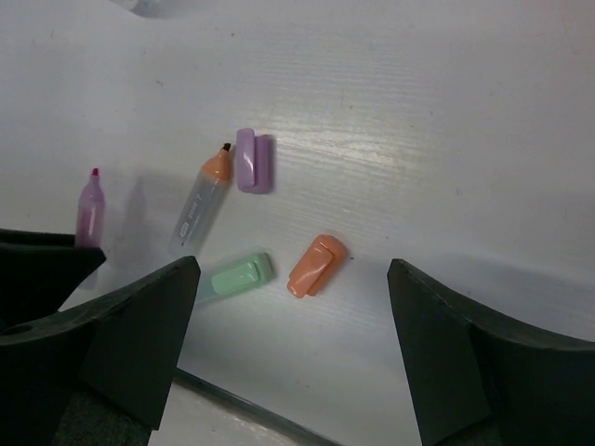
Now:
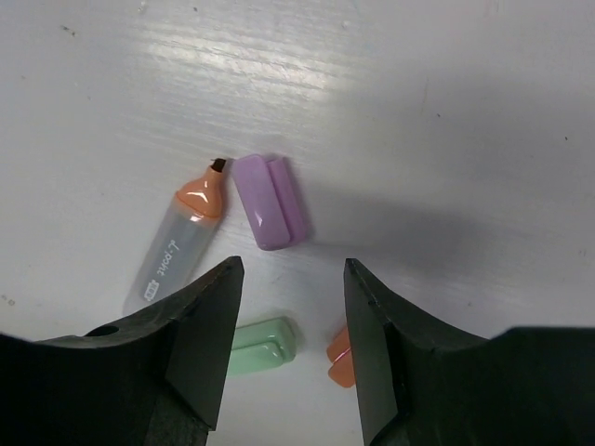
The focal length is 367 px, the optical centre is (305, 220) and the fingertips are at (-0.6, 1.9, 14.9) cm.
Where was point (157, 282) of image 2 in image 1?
[188, 223]
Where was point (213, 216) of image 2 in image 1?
[224, 179]
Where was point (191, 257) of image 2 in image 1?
[212, 205]
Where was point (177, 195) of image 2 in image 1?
[202, 167]
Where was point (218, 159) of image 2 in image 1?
[226, 143]
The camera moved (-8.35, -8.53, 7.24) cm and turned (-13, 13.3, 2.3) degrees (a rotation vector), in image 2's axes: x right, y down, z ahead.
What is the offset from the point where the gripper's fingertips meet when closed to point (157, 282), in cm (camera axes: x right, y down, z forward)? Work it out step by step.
In image 1: (188, 223)
Lens distortion: small
With the camera's turn undone = (188, 223) rotated by (13, -13.3, -2.3) degrees = (78, 141)
Disparity in y = 141 - 282 = -141 px
Pixels from centre = 141 - 220 = -79 px
Depth = (focal length * move down - pixels from centre * move ahead) / disparity = (367 * (-8.53) - (-79) * 7.24) / (-141) = (-3130.51 - (-571.96)) / (-141) = -2558.55 / (-141) = 18.1 cm
Right of the camera = (x - centre x) * depth / focal length = (157 - 305) * 18.1 / 367 = -7.3 cm
Down from the camera = (y - centre y) * depth / focal length = (282 - 220) * 18.1 / 367 = 3.1 cm
From the fingertips = (right, down, depth) - fingertips = (-7.3, 3.1, 18.1) - (-0.6, 1.9, 14.9) = (-6.7, 1.2, 3.2) cm
If I closed now, would that point be between the fingertips? no
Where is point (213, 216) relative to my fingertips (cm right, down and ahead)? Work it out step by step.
In image 1: (224, 179)
Lens distortion: small
With the camera's turn undone = (224, 179) rotated by (13, -13.3, -2.3) degrees = (116, 89)
Disparity in y = 89 - 216 = -127 px
Pixels from centre = 89 - 220 = -131 px
Depth = (focal length * move down - pixels from centre * move ahead) / disparity = (367 * (-8.53) - (-131) * 7.24) / (-127) = (-3130.51 - (-948.44)) / (-127) = -2182.07 / (-127) = 17.2 cm
Right of the camera = (x - centre x) * depth / focal length = (213 - 305) * 17.2 / 367 = -4.3 cm
Down from the camera = (y - centre y) * depth / focal length = (216 - 220) * 17.2 / 367 = -0.2 cm
From the fingertips = (right, down, depth) - fingertips = (-4.3, -0.2, 17.2) - (-0.6, 1.9, 14.9) = (-3.7, -2.1, 2.3) cm
If I closed now, would that point be between the fingertips? no
